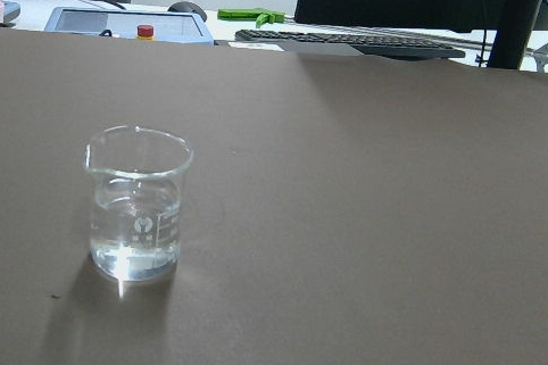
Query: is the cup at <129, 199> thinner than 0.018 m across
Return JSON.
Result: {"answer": false}
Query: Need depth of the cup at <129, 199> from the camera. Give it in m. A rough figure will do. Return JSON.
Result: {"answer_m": 0.23}
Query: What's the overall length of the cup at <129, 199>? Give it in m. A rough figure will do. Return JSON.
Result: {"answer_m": 0.07}
